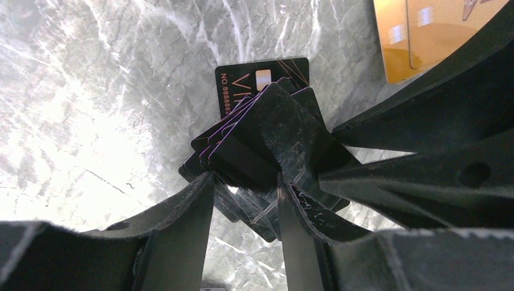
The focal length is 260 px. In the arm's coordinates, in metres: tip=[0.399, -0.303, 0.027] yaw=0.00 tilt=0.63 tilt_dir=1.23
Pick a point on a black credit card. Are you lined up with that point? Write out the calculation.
Black credit card: pixel (243, 79)
Where the gripper would land, going straight down: (245, 177)
Error right in the image ≈ 0.001 m
Error up in the image ≈ 0.054 m
Image right, in the arm's axes = (cos(yaw), sin(yaw)) = (cos(0.00), sin(0.00)) = (1.000, 0.000)
Image up, in the arm's axes = (-sin(yaw), cos(yaw)) = (0.000, 1.000)
Move = error right × image right + error up × image up = 0.001 × (1.000, 0.000) + 0.054 × (0.000, 1.000) = (0.001, 0.054) m
Goal = tip + move = (0.399, -0.303) + (0.001, 0.054) = (0.400, -0.249) m
Length of the move = √(0.001² + 0.054²) = 0.054 m
Lined up (within 0.02 m)? 0.054 ≥ 0.02, so no
